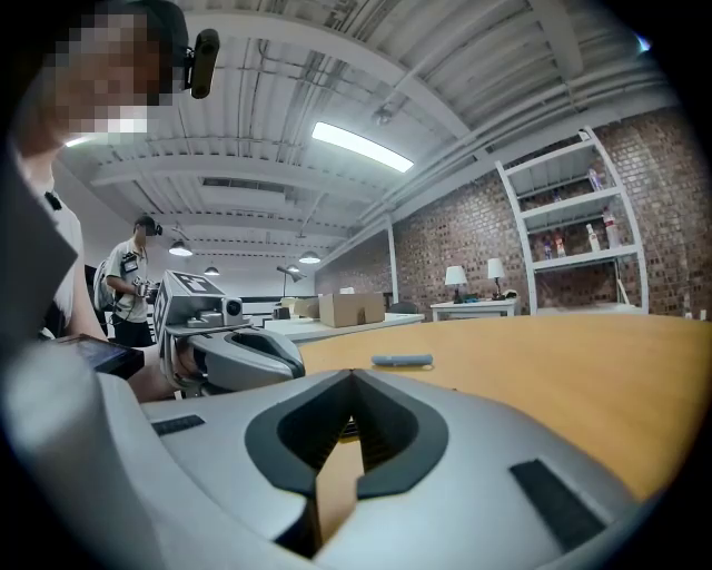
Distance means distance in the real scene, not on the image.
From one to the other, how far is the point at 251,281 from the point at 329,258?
7.874 ft

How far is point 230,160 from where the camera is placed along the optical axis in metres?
1.63

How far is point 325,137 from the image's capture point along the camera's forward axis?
121.4cm

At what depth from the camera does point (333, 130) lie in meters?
1.16

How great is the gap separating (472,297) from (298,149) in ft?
8.84

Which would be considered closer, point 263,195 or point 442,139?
point 442,139

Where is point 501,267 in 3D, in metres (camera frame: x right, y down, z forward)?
(1.255, -0.126, 1.164)

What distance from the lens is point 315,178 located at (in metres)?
2.23

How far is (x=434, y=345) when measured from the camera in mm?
356

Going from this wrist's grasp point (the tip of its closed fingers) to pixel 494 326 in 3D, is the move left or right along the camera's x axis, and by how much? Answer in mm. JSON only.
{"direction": "right", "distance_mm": 448}

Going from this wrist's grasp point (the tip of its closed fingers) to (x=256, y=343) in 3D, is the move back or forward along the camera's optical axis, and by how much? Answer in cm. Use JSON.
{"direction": "forward", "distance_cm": 4.0}

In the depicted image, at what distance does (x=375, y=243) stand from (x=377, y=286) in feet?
3.08

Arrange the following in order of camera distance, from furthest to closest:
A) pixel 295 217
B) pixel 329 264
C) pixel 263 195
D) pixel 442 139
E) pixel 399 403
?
pixel 329 264 > pixel 295 217 > pixel 263 195 > pixel 442 139 > pixel 399 403

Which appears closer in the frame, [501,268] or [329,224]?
[501,268]

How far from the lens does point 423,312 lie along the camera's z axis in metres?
2.50

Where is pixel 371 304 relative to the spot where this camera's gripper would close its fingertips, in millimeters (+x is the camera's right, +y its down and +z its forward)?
(76, 41, 599)

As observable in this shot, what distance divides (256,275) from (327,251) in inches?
87.29

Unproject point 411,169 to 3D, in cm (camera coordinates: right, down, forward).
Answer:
(81.6, -163.7, 209.5)

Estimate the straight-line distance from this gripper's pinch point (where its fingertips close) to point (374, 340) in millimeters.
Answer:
383

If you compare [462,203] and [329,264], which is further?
[329,264]

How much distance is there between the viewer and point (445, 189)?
2.08 metres

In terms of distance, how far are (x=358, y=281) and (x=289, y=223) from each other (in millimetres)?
2154

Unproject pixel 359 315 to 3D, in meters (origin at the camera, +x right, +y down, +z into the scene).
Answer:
(0.020, 0.136, 0.676)

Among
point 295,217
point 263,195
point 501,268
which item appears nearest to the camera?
point 501,268

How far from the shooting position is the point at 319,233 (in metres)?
4.01

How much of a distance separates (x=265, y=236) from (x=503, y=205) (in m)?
4.97

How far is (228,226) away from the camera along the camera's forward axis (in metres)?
2.98
